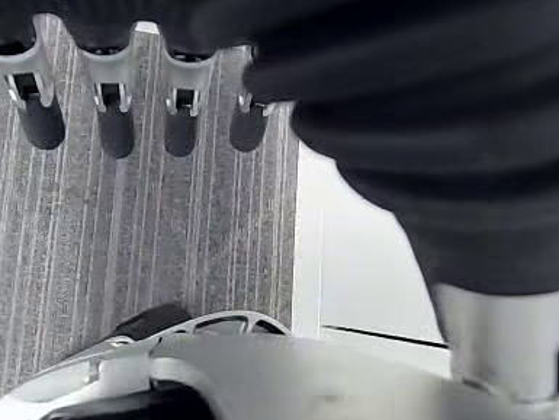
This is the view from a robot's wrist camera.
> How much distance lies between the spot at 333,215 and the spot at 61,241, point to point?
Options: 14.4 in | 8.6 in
14.4 in
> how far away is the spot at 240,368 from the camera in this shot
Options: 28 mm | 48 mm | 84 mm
84 mm
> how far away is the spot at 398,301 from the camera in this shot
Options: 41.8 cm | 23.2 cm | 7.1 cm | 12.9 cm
41.8 cm
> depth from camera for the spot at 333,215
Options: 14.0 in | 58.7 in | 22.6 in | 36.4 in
22.6 in
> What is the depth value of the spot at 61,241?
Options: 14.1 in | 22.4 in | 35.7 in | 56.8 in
22.4 in
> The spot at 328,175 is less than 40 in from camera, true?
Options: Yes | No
Yes
